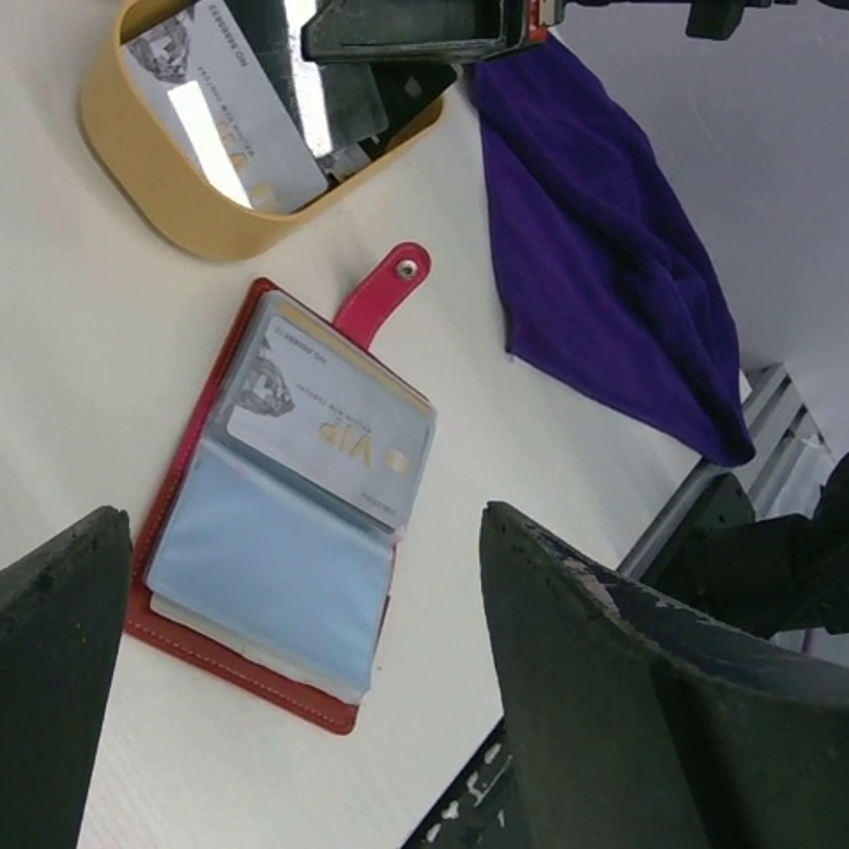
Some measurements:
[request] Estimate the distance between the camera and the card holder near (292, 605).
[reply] 274 mm
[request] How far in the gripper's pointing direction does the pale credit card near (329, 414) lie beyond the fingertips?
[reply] 116 mm
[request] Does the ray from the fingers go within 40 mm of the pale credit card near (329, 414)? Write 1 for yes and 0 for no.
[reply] 0
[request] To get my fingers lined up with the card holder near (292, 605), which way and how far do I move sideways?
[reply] 5 mm left
